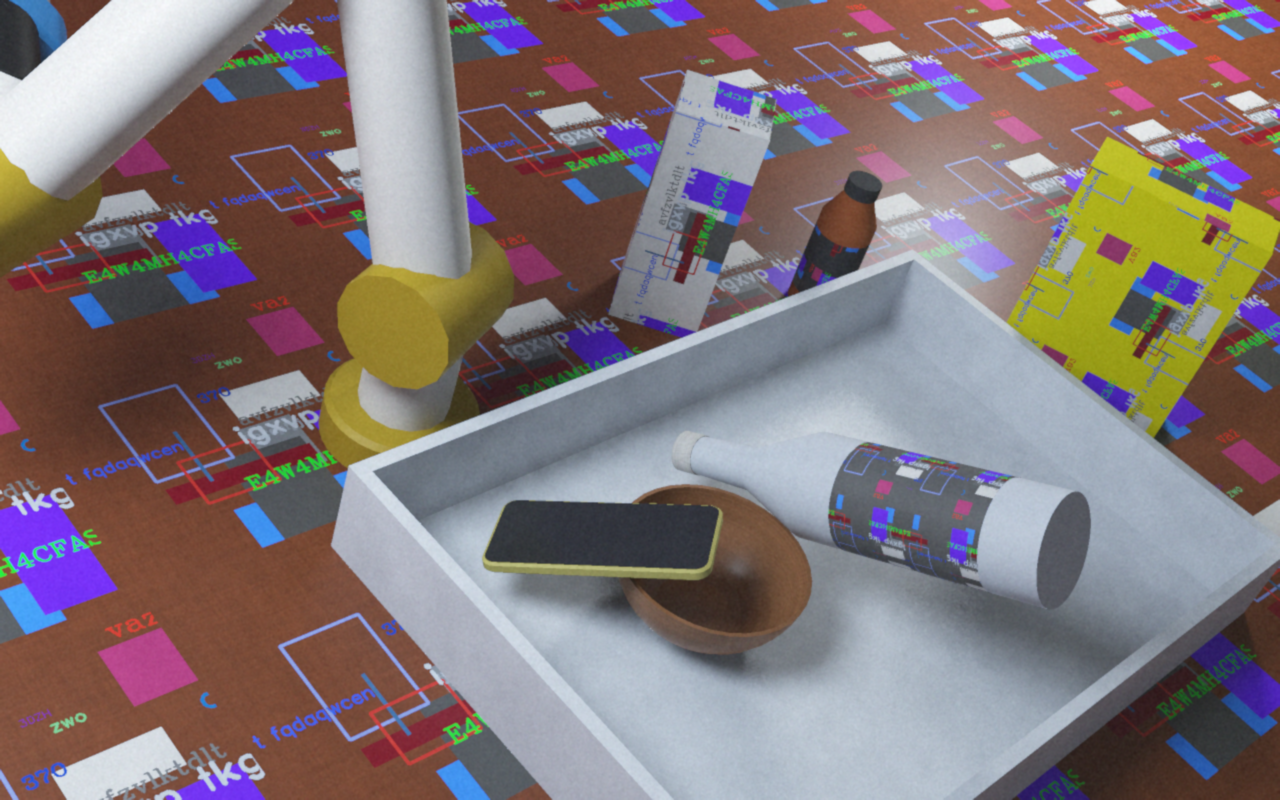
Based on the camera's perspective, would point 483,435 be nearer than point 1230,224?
Yes

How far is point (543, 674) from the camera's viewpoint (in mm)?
942

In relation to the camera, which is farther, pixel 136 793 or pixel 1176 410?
pixel 1176 410

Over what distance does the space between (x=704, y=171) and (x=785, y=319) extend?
14.1 cm

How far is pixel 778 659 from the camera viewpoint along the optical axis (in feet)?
3.618

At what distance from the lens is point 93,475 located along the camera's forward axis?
1063 mm

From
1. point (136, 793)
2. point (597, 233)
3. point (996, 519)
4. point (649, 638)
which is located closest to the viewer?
point (136, 793)

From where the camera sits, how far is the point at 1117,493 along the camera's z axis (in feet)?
4.343

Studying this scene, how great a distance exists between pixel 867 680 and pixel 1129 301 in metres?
0.455

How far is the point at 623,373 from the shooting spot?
1.174 m

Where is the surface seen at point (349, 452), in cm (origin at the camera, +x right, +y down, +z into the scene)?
(-20.1, 3.6, 111.7)

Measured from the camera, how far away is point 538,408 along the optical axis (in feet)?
3.683

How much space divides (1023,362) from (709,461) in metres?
0.342

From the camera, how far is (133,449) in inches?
42.89

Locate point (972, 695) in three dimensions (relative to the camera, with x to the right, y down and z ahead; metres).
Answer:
(0.232, 0.206, 1.128)

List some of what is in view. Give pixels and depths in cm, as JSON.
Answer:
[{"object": "bottle", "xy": [910, 510], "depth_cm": 103.2}, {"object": "phone", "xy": [604, 539], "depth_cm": 105.2}]

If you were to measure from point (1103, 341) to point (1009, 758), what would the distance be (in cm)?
51.4

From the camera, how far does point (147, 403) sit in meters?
1.125
